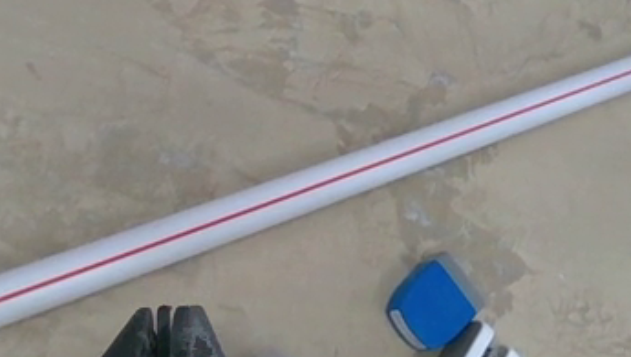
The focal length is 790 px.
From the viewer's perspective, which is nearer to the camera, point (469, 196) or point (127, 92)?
point (127, 92)

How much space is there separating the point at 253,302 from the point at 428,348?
0.366ft

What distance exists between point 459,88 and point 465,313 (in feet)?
0.531

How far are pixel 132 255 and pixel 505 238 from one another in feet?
0.871

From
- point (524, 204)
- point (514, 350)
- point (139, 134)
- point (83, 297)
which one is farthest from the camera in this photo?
point (524, 204)

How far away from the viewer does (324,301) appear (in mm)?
469

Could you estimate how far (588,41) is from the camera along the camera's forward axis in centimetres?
63.4

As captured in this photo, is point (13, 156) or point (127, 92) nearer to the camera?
point (13, 156)

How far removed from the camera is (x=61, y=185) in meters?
0.413

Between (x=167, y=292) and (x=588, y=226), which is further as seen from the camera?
(x=588, y=226)

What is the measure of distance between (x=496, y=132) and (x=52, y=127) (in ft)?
0.967

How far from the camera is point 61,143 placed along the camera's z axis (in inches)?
16.48

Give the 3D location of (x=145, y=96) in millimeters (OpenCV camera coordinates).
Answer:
(-100, -48, 449)

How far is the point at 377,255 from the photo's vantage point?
1.624ft

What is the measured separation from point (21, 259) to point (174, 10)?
7.00 inches

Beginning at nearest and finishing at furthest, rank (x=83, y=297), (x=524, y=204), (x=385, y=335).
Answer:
(x=83, y=297)
(x=385, y=335)
(x=524, y=204)

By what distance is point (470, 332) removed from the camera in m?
0.486

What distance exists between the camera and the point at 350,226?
0.491 metres

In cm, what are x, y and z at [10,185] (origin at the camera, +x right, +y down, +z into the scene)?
(-16.2, 0.4, 39.9)

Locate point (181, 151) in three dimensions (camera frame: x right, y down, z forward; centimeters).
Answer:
(-7.8, -1.6, 45.1)

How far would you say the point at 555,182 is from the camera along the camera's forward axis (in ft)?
1.901

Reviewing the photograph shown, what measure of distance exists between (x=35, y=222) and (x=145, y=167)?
70 mm

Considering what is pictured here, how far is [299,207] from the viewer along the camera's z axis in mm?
454
